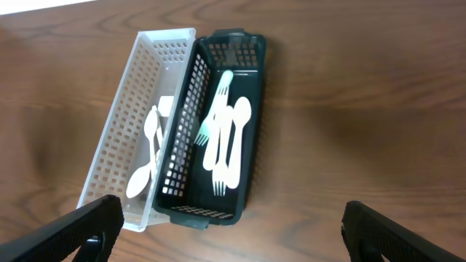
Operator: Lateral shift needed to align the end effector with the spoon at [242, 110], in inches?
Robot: Roughly 0.7 inches right for the spoon at [242, 110].
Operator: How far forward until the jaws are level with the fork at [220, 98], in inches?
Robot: Looks like 13.6 inches.
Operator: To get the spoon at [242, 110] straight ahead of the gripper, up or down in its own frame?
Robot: The gripper should go down.
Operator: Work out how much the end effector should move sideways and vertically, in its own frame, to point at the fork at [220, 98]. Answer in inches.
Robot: It's 0.8 inches left and 2.2 inches down in the gripper's frame.
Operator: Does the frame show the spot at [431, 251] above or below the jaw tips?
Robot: The spot at [431, 251] appears below the jaw tips in the frame.
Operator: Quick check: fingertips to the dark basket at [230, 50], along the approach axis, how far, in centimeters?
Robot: The dark basket at [230, 50]: 36.5 centimeters.
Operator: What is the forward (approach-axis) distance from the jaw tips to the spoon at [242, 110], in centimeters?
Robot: That'd be 32.1 centimeters.
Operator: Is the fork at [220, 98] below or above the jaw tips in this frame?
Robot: In the frame, the fork at [220, 98] is above the jaw tips.
